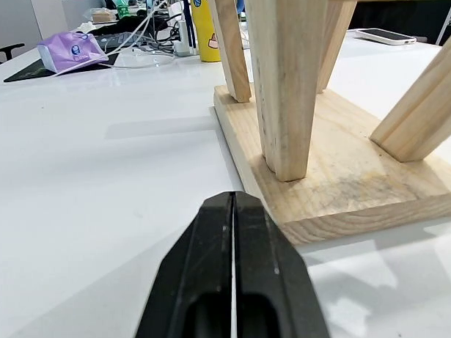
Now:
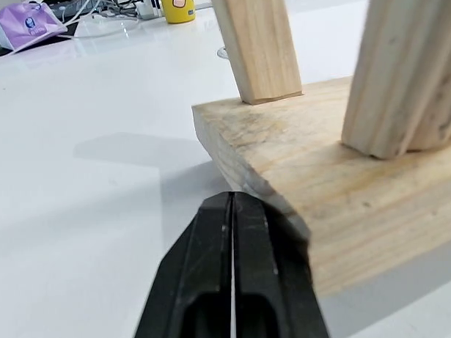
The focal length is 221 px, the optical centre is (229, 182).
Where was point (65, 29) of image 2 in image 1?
[106, 59]
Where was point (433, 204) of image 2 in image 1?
out of view
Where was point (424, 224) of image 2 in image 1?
out of view
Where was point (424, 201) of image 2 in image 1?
out of view
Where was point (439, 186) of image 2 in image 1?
out of view
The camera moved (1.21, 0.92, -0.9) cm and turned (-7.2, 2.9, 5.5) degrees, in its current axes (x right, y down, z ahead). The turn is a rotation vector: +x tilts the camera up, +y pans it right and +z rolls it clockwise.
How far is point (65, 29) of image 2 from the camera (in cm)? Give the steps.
In image 1: (106, 59)
Lens distortion: small
Corrected for the turn = (106, 59) rotated by (7.2, -2.9, -5.5) degrees = (66, 30)
Parallax in x = 66 - 65 = 1 px, too small to triangulate
Depth by eye ≈ 51.5 cm
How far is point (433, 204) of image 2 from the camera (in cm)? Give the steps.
In image 1: out of view, so can't triangulate
Depth by eye ≈ 7.2 cm
